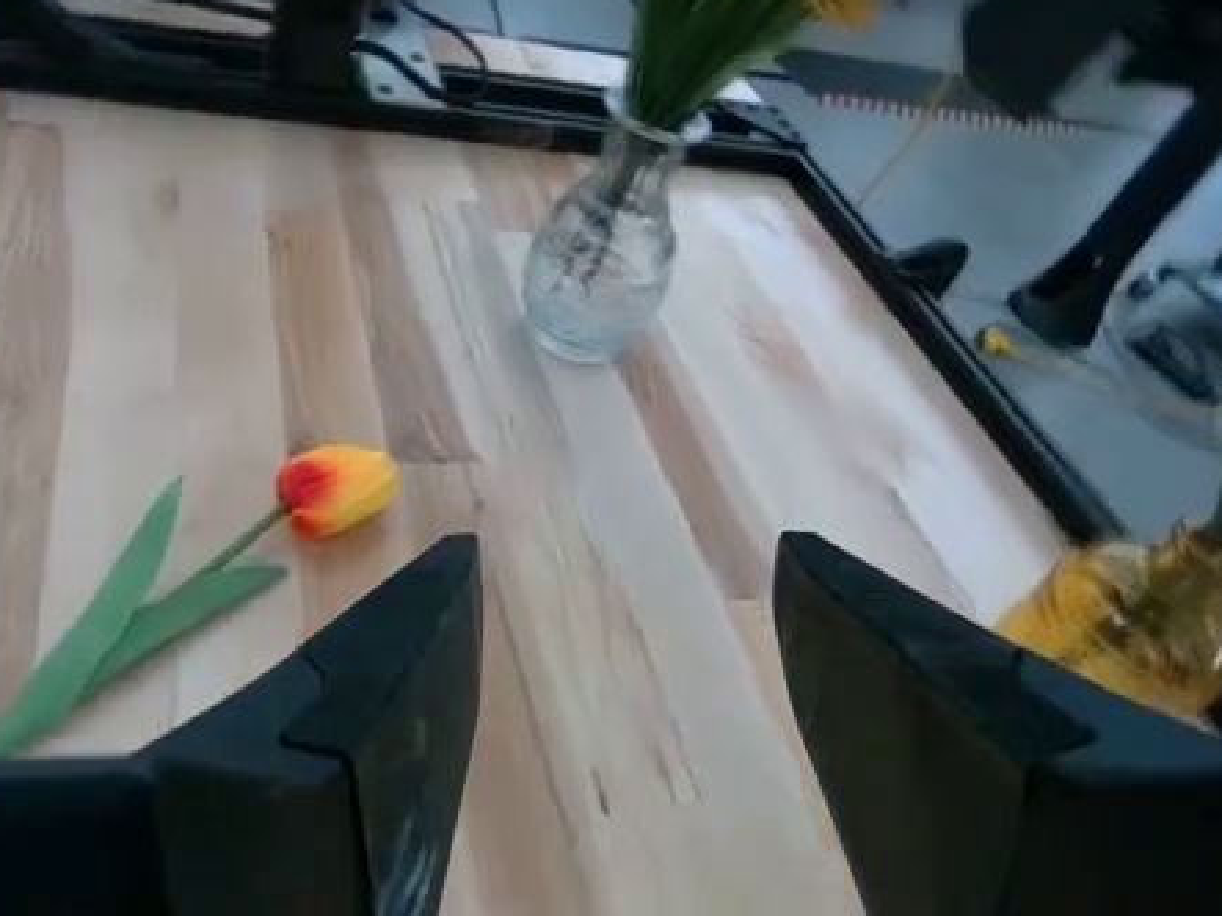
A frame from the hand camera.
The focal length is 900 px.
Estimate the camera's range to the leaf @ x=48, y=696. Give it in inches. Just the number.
11.1
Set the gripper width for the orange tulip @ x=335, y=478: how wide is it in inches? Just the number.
1.8
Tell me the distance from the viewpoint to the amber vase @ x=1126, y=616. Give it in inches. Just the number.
11.9
